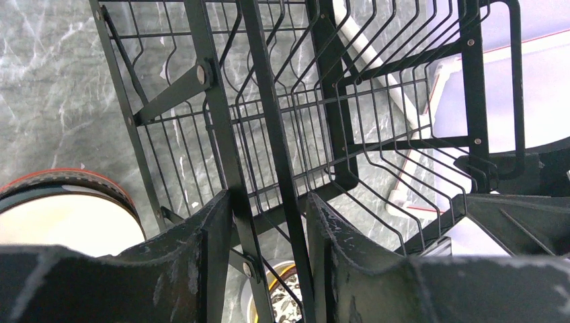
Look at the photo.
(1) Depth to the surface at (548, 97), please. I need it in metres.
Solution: 0.562 metres.
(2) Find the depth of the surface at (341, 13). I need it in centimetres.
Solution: 47.2 centimetres.
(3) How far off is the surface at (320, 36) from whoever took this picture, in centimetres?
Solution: 44.6 centimetres.
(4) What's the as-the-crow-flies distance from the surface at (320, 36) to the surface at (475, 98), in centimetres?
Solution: 25.1 centimetres.
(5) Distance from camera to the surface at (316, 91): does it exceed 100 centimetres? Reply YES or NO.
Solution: NO.
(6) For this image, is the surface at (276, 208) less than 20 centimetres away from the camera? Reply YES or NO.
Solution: NO.
